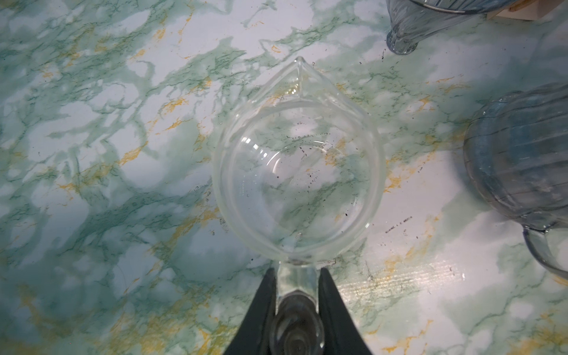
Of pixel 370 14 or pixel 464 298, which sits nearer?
pixel 464 298

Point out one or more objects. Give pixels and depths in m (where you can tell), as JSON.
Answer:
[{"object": "ribbed blue-grey dripper", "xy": [522, 160], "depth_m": 0.138}, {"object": "glass jug", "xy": [298, 172]}]

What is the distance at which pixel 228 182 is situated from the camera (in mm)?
201

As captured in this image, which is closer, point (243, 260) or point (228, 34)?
point (243, 260)

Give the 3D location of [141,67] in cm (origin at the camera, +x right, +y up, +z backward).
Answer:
(-18.6, 10.8, -23.7)

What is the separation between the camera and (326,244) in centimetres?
18.2

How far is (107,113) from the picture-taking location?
0.753 feet

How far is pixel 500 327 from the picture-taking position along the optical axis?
0.161 m

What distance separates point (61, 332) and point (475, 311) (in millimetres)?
372

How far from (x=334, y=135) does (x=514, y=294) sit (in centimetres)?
19.4

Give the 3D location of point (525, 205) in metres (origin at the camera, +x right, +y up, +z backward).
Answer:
(0.168, -0.029, -0.146)

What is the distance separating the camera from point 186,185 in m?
0.206

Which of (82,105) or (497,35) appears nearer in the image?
(497,35)

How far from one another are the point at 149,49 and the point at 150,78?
0.038 m

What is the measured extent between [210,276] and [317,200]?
0.121m

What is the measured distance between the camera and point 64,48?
9.89 inches

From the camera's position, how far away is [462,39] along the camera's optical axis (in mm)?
209

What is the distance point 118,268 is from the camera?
0.196 m
